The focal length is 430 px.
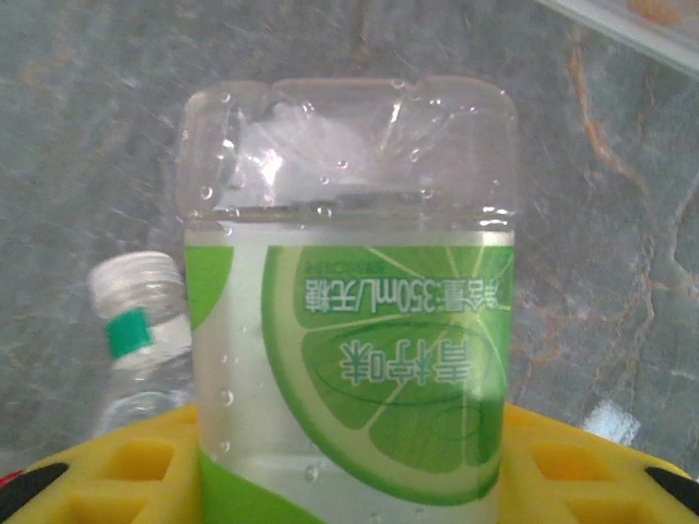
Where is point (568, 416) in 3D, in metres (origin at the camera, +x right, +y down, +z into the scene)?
(0.099, 0.073, 0.196)

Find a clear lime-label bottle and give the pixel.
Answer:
[350,328]

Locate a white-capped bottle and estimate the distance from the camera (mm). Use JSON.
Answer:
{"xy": [137, 328], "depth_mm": 192}

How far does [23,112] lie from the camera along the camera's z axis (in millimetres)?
282

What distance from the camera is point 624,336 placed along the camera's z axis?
0.197 meters

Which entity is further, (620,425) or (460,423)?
(620,425)

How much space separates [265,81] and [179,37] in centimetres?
7.0

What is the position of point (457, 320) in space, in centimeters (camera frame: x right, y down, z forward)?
(1.6, 0.9, 6.5)

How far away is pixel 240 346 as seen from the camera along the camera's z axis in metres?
0.067

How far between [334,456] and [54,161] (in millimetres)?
295

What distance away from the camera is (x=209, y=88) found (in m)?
0.259

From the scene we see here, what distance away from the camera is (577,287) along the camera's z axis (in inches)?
8.03

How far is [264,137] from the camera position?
0.253 ft

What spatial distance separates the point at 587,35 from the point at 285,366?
24.6cm

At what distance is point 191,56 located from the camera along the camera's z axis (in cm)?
26.5

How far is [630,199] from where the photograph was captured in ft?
0.676

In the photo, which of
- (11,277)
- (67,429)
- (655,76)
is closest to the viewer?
(655,76)

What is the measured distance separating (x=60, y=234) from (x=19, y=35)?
15.2cm

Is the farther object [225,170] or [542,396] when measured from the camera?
[542,396]
